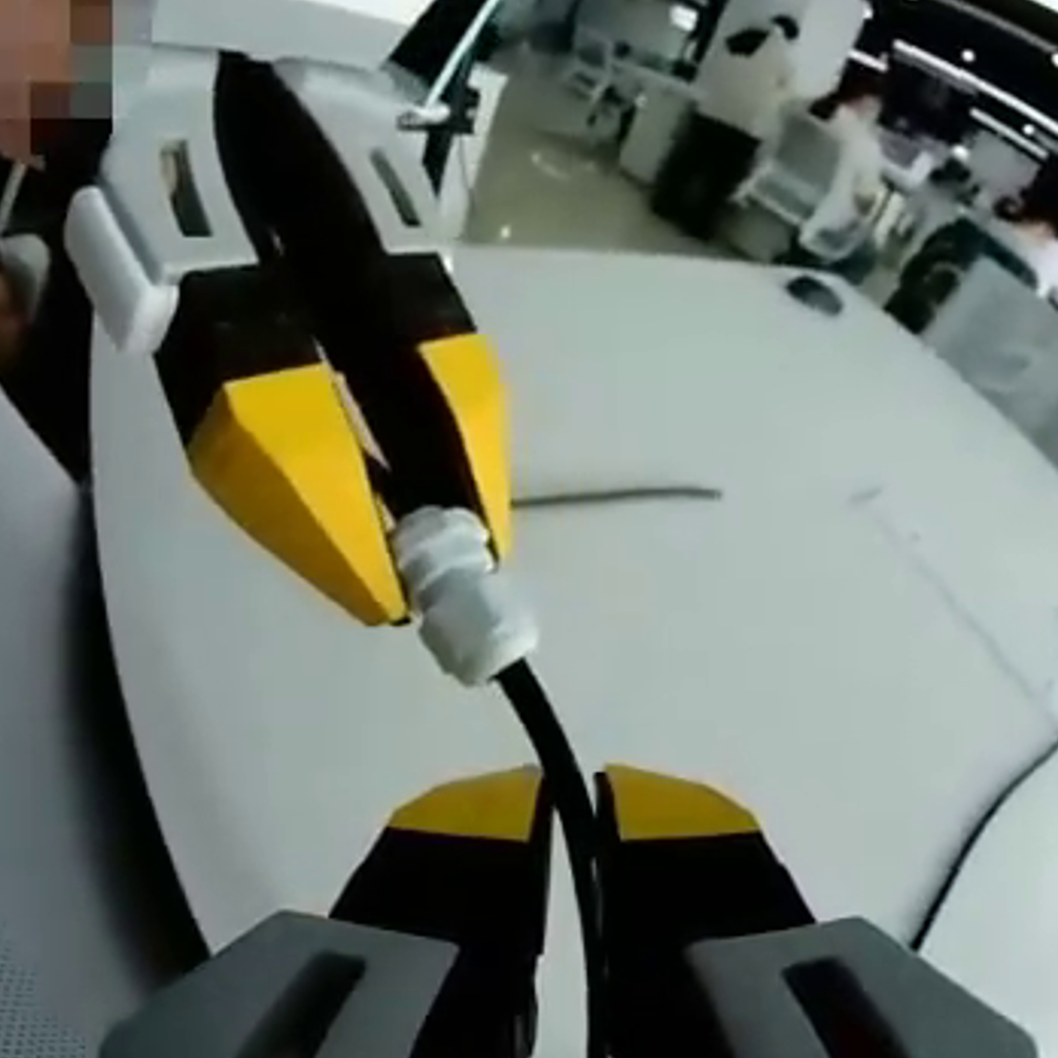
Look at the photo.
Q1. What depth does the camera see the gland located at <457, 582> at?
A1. around 11.5 centimetres

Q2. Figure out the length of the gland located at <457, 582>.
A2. around 3.3 centimetres

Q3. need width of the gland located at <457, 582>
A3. around 1.8 centimetres

